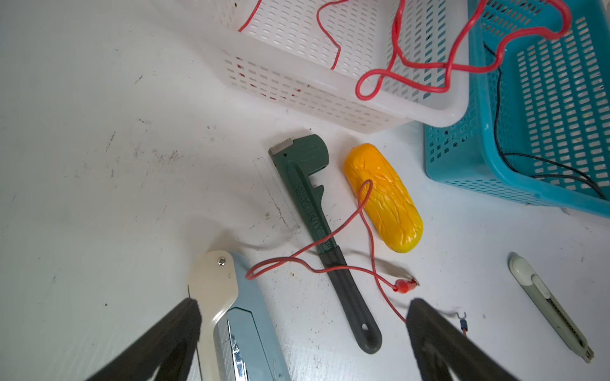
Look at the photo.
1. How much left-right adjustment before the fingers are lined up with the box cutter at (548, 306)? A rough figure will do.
right: 13 inches
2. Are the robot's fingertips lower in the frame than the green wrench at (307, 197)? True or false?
true
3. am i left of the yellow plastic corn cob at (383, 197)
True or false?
true
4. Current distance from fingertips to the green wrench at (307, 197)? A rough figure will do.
approx. 6 inches
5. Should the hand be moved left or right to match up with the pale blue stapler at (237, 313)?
left
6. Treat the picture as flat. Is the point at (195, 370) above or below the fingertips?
below
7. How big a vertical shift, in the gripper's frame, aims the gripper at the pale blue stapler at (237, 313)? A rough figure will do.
down: 3 inches
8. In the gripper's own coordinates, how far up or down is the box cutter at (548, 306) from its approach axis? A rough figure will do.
down: 7 inches
